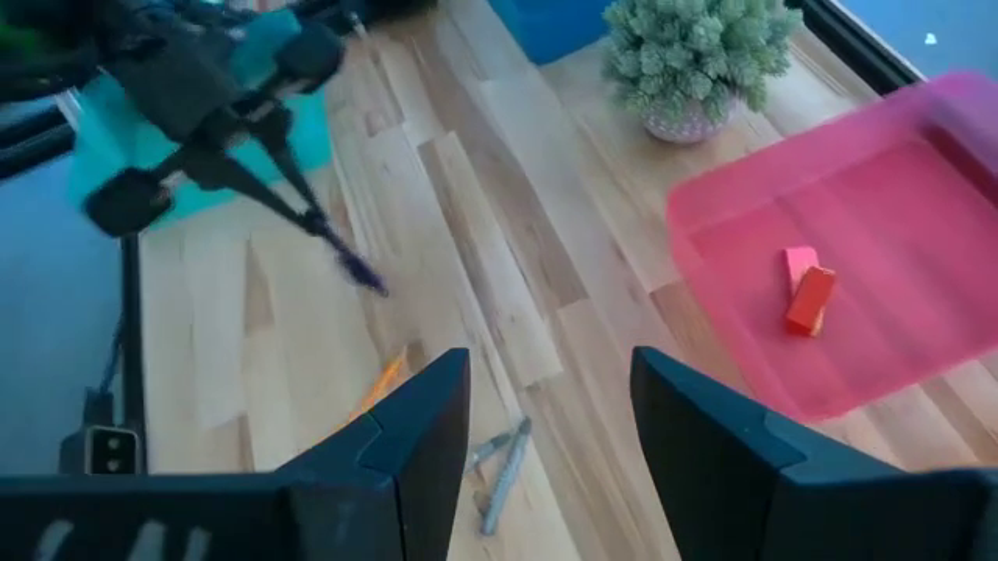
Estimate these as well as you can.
How far am I from the pink bin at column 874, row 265, measured at the fingertips? I need it in centimeters. Round it. Just the number.
=> 40
